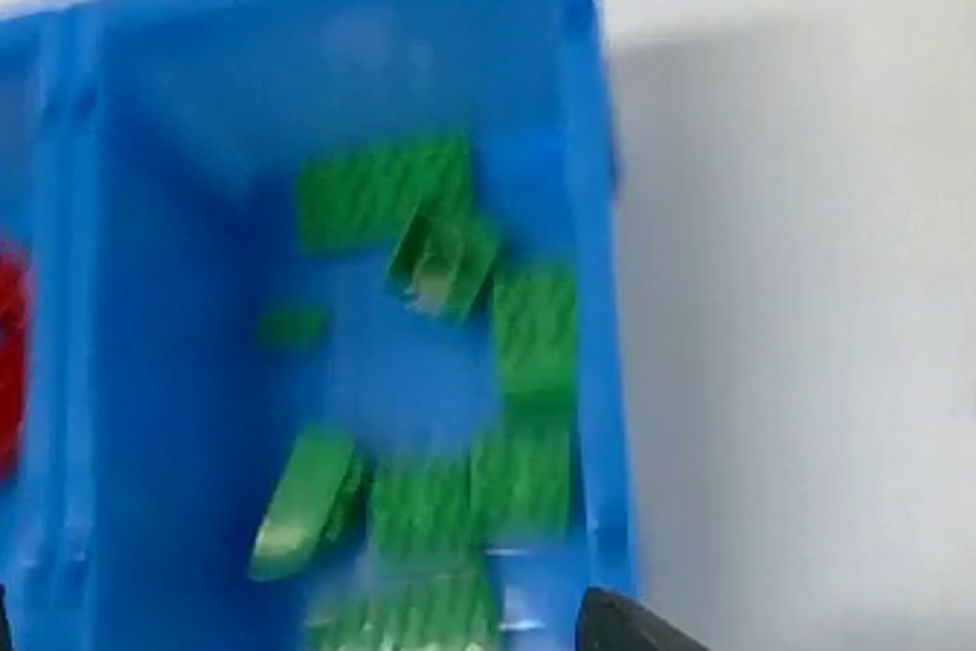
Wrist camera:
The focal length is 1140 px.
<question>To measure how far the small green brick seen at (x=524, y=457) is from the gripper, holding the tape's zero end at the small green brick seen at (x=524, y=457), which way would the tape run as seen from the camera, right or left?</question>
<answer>Left.</answer>
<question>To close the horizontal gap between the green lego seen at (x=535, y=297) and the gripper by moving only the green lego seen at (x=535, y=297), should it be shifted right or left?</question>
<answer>Left.</answer>
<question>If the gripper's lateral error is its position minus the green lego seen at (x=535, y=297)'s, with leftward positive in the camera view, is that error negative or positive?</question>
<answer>Positive.</answer>
